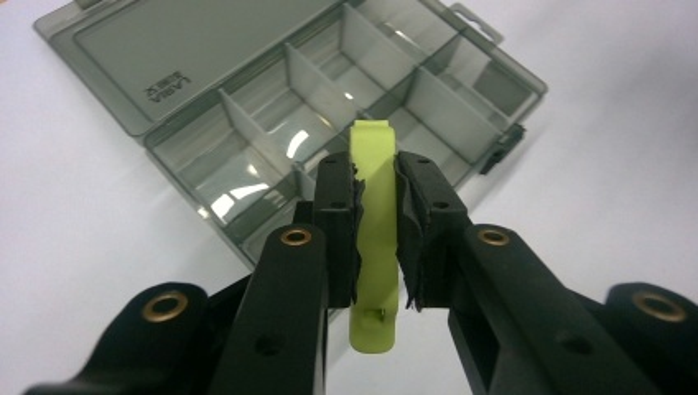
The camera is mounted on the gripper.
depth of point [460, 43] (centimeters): 23.5
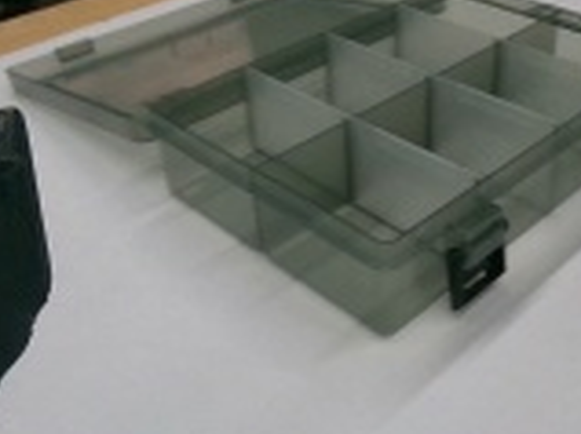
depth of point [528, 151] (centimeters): 27.0
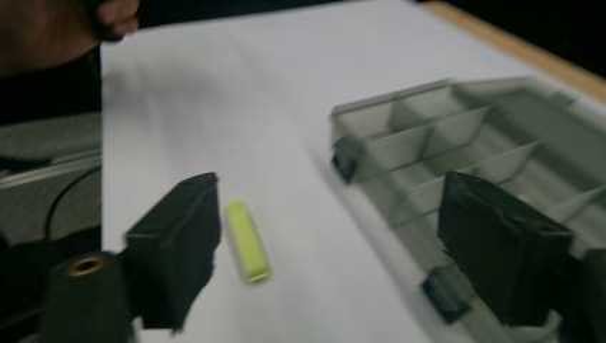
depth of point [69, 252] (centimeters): 30.8
